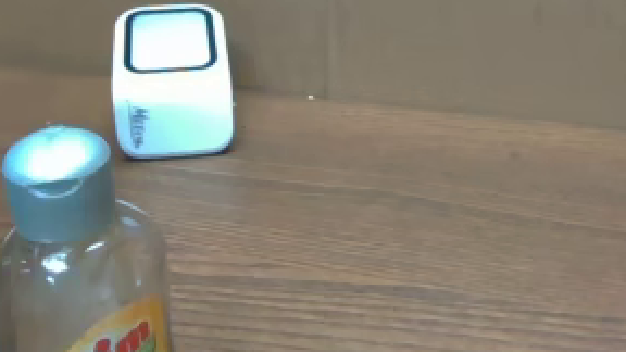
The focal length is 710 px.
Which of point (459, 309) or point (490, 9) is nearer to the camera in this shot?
point (459, 309)

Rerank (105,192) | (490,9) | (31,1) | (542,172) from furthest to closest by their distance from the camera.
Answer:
(31,1)
(490,9)
(542,172)
(105,192)

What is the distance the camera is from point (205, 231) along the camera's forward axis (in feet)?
1.537

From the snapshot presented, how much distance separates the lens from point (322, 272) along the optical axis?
0.428 meters

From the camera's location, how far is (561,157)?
1.827ft

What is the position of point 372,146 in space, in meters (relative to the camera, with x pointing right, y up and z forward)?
(0.049, 0.024, 0.573)

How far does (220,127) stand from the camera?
0.545 metres

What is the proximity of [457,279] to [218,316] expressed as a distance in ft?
0.464

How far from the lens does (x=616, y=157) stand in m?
0.556

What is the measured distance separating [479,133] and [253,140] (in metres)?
0.190

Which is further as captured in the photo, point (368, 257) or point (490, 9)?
point (490, 9)

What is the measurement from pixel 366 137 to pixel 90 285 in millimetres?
390

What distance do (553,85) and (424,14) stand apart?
12.5cm

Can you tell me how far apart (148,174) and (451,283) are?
243mm

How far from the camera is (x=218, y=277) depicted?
1.391 ft

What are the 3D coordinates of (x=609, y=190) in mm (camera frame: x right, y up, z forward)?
(216, -10, 512)

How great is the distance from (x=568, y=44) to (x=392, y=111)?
0.526ft

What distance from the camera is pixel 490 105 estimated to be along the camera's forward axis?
0.617 metres

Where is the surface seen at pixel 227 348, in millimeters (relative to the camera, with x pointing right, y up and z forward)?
(-44, -89, 373)

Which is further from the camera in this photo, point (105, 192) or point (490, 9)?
point (490, 9)

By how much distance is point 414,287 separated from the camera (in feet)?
1.362

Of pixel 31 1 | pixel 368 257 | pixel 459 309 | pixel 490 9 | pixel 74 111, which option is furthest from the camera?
pixel 31 1

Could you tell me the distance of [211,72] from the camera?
0.542 meters
